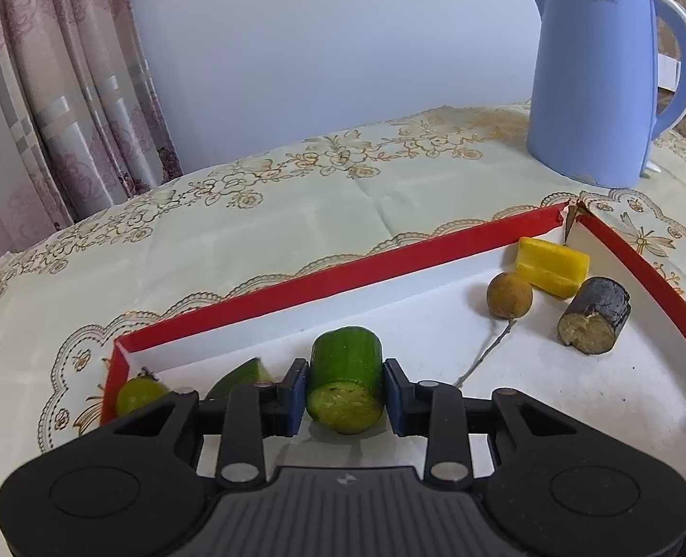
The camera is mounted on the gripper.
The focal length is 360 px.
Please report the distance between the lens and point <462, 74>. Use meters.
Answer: around 0.867 meters
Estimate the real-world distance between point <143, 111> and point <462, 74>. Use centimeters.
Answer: around 92.2 centimeters
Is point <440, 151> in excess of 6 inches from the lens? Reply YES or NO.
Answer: YES
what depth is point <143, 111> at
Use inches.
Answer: around 32.6 inches
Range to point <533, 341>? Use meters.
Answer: around 0.177 meters
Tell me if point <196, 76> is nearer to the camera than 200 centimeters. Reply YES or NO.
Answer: YES
